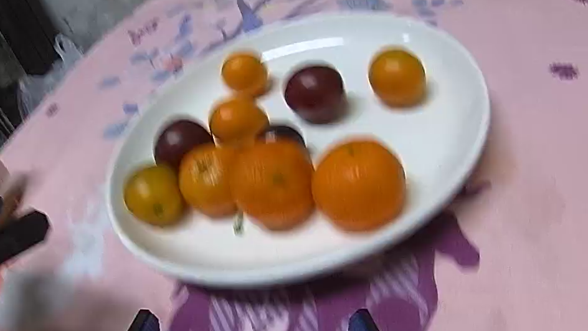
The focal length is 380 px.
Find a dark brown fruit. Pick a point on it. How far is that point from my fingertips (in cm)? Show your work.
Where the fingertips would meet: at (258, 325), depth ≈ 12.9 cm
Dark brown fruit: at (313, 91), depth ≈ 23.2 cm
Ahead = object depth − fingertip depth = 23.2 − 12.9 = 10.3 cm
Right of the fingertips ≈ 3.6 cm
Down from the fingertips ≈ -11.8 cm
Distance = √(ahead² + right² + down²) = √(10.3² + 3.6² + (-11.8)²) = 16.1 cm
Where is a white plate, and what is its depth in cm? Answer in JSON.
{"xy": [438, 139], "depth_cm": 20.0}
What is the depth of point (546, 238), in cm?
14.5
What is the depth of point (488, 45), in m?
0.244
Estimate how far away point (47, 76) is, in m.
1.154
